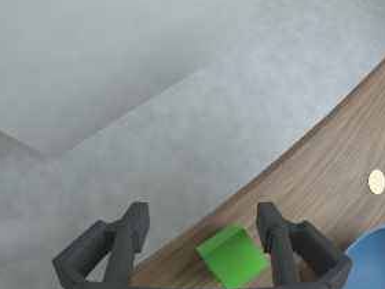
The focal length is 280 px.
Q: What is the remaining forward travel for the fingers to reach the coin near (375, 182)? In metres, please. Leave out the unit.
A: 0.058
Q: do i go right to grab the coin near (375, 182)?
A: yes
